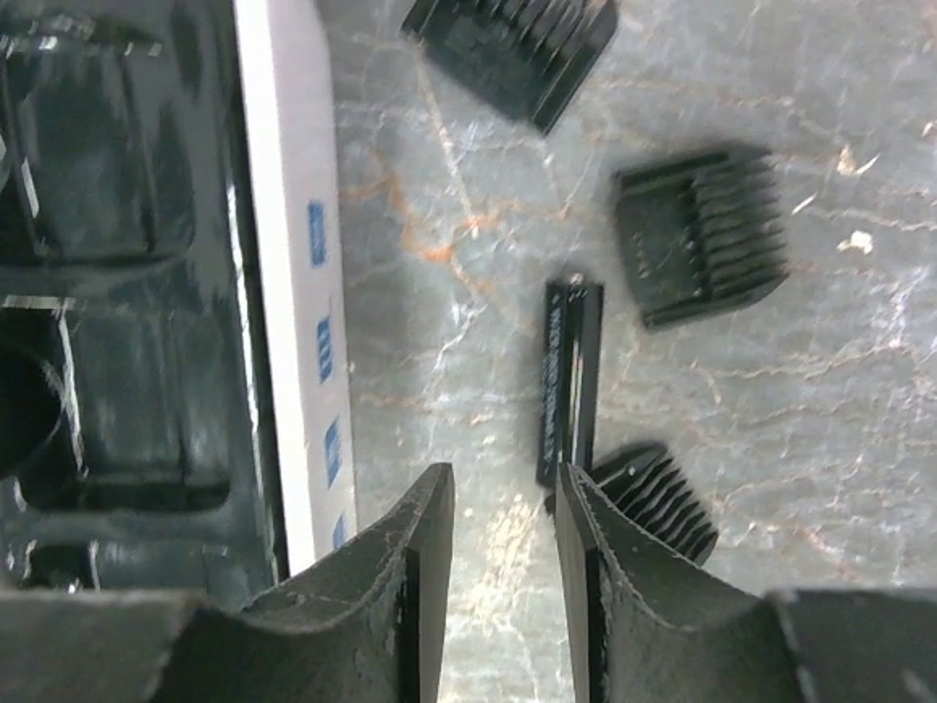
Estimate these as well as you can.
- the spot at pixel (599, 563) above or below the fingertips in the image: below
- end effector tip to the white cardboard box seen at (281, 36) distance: 11 cm
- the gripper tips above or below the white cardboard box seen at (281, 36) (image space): below
